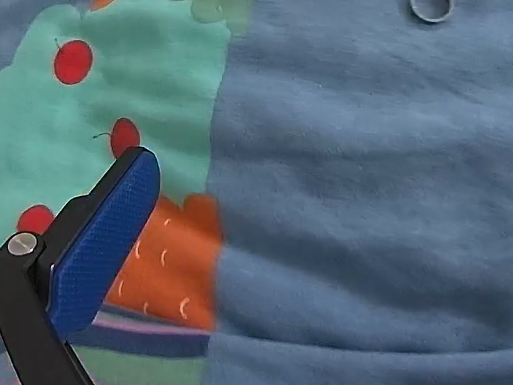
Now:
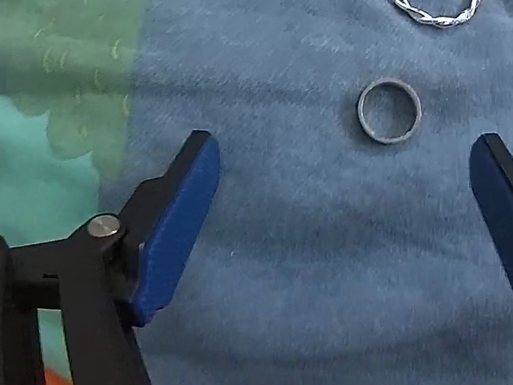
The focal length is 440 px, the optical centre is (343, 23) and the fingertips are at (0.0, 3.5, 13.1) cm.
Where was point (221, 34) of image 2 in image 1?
out of view
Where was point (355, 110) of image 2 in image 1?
[408, 0]
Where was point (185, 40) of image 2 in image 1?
out of view
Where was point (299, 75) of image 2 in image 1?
out of view
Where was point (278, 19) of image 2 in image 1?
out of view
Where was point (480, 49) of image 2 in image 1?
out of view
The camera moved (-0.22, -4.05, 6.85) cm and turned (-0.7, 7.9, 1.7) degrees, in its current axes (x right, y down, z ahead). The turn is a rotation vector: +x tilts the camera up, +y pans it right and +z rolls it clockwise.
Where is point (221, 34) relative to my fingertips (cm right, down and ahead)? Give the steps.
Same point in image 1: out of view, so can't triangulate
Depth by eye ≈ 13.9 cm
Right of the camera = (x - centre x) * depth / focal length = (221 - 343) * 13.9 / 440 = -3.9 cm
Down from the camera = (y - centre y) * depth / focal length = (34 - 23) * 13.9 / 440 = 0.3 cm
Offset = (right, down, depth) - fingertips = (-3.9, 0.3, 13.9) - (0.0, 3.5, 13.1) = (-3.9, -3.2, 0.8) cm
Between the fingers? no
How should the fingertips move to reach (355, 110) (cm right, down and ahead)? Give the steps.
Same point in image 1: (408, 0)
Lens distortion: small
With the camera's turn undone = (408, 0) rotated by (0.7, -7.9, -1.7) degrees = (346, -6)
Shift in y = -6 - 110 = -116 px
Pixels from centre = -6 - 23 = -29 px
Depth = (focal length * move down - pixels from centre * move ahead) / shift = (440 * (-4.05) - (-29) * 6.85) / (-116) = (-1782 - (-198.65)) / (-116) = -1583.35 / (-116) = 13.6 cm
Right of the camera = (x - centre x) * depth / focal length = (355 - 343) * 13.6 / 440 = 0.4 cm
Down from the camera = (y - centre y) * depth / focal length = (110 - 23) * 13.6 / 440 = 2.7 cm
Offset = (right, down, depth) - fingertips = (0.4, 2.7, 13.6) - (0.0, 3.5, 13.1) = (0.4, -0.8, 0.5) cm
Between the fingers? maybe
